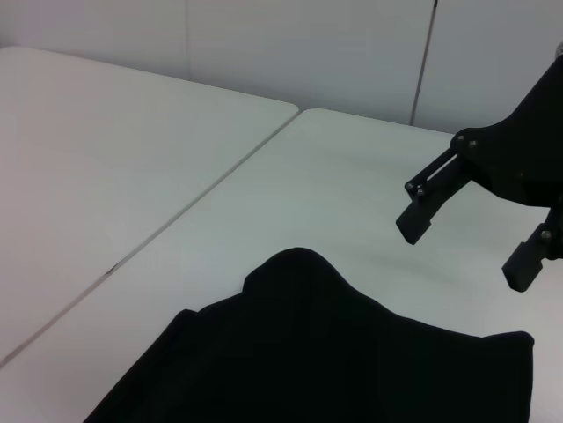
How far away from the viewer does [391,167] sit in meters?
0.673

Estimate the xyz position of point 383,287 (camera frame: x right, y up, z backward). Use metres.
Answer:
(0.094, -0.063, -0.466)

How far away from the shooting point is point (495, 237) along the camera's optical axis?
548 mm

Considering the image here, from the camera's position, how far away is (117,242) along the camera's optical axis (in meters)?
0.496

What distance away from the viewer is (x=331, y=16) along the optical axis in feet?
2.582

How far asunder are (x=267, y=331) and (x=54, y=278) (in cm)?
18.7

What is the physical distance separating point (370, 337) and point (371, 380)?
1.55 inches

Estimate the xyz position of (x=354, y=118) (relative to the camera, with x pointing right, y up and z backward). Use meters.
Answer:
(0.119, 0.145, -0.808)

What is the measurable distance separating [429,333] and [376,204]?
0.678ft

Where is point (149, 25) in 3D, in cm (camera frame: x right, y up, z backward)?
(-20.8, 31.2, -88.9)

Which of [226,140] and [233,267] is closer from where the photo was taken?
[233,267]

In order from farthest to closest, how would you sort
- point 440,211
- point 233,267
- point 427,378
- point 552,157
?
point 440,211, point 233,267, point 427,378, point 552,157

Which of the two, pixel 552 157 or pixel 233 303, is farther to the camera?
pixel 233 303

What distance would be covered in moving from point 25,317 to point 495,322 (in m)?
0.368

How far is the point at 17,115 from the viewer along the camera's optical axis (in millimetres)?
727

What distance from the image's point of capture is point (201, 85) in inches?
34.89

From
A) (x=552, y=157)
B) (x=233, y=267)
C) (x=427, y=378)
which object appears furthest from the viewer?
(x=233, y=267)

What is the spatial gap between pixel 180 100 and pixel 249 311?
48.7 cm

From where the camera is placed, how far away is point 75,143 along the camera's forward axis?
0.666 m

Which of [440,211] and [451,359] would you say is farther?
[440,211]

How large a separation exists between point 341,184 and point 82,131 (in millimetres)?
343

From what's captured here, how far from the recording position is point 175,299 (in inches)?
17.16

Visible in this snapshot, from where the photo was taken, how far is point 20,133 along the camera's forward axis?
68.2 cm
